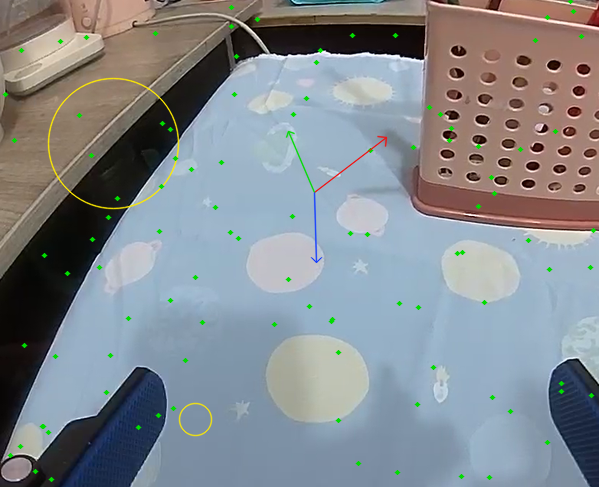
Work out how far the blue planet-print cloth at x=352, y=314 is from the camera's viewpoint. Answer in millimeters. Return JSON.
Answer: {"estimate_mm": 266}
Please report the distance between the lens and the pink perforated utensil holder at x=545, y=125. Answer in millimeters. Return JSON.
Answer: {"estimate_mm": 255}
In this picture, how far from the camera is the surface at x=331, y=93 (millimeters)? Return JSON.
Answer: {"estimate_mm": 457}
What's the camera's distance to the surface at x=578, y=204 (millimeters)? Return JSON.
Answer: {"estimate_mm": 284}
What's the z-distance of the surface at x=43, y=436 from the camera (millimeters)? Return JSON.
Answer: {"estimate_mm": 227}
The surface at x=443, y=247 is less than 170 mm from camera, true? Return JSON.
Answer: {"estimate": false}
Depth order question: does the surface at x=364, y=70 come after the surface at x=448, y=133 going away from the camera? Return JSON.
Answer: {"estimate": true}
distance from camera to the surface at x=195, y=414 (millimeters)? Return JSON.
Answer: {"estimate_mm": 231}
